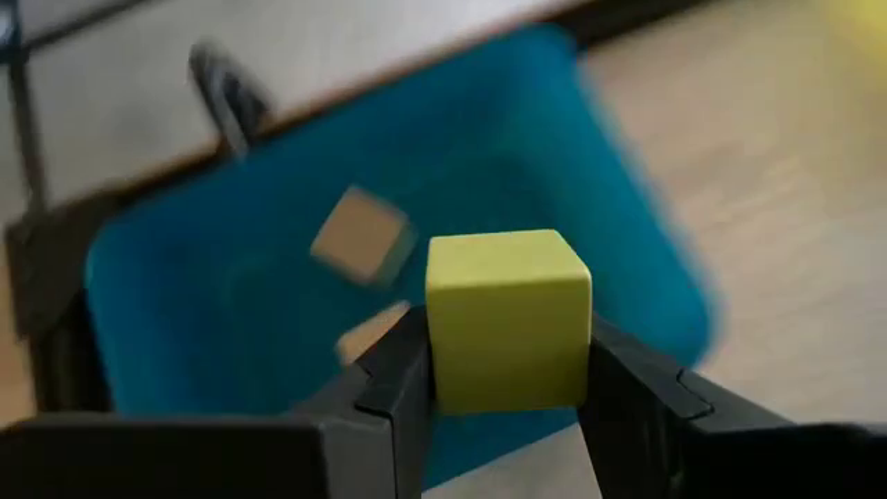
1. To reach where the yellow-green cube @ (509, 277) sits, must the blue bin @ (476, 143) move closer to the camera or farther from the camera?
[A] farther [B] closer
[B]
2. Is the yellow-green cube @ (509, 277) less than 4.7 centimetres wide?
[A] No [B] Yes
[B]
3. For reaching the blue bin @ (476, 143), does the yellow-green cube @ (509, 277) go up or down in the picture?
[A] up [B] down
[A]
